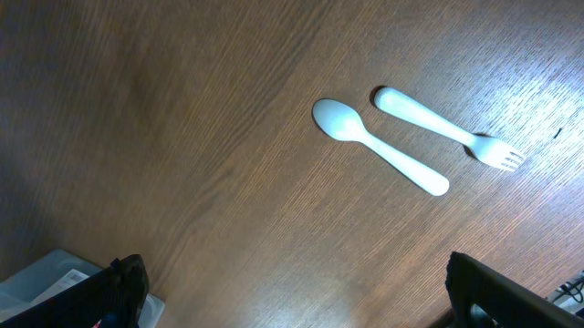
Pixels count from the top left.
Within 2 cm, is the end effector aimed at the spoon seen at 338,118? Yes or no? No.
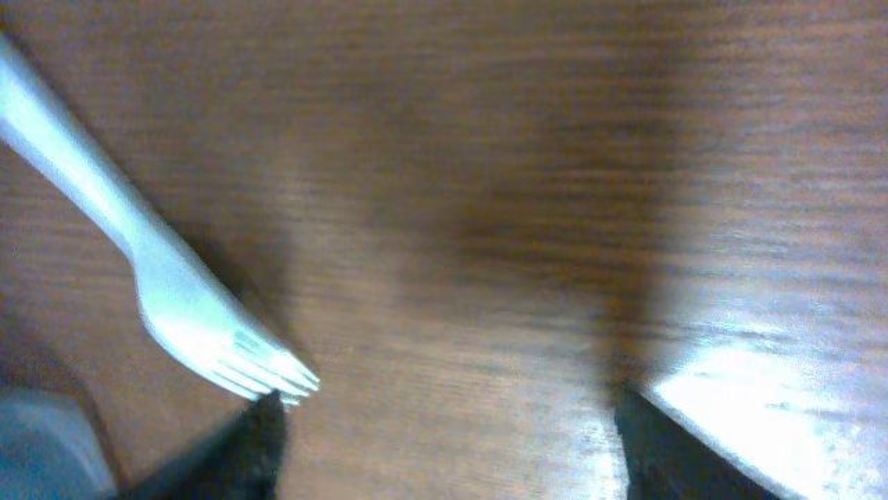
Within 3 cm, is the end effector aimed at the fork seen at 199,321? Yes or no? No.
